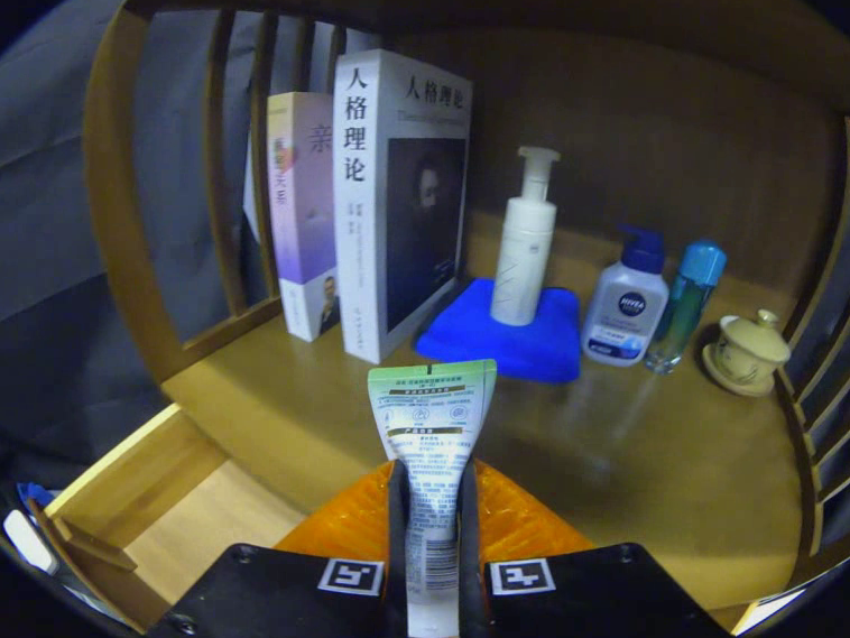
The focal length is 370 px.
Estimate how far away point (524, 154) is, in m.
0.257
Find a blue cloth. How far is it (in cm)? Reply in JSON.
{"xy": [533, 350], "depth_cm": 28.7}
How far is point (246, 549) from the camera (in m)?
0.061
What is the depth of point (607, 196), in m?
0.326
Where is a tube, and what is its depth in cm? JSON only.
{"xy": [427, 397], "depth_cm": 14.1}
